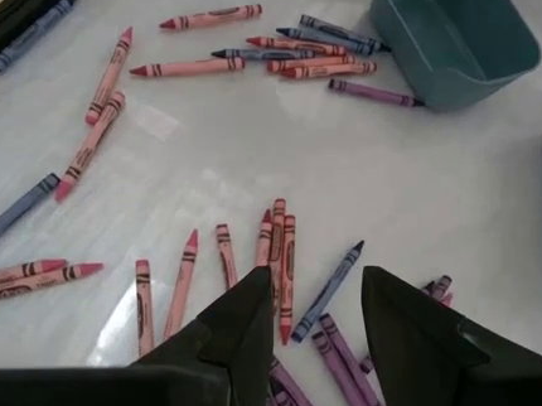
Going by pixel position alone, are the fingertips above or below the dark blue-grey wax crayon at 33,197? below
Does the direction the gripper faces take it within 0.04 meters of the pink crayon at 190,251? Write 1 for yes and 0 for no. 0
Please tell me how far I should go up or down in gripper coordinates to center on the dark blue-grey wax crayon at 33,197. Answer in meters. 0.024 down
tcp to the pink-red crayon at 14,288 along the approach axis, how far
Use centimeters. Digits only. 11.8
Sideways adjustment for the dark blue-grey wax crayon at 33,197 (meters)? 0.172 to the left
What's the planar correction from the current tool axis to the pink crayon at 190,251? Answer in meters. 0.072 to the left, 0.063 down
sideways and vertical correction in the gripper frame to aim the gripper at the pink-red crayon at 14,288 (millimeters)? 171 to the left, 69 down
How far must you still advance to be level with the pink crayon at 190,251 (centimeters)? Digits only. 15.8
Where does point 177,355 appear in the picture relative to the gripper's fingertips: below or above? below
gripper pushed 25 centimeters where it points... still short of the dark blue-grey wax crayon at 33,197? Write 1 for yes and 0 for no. 0
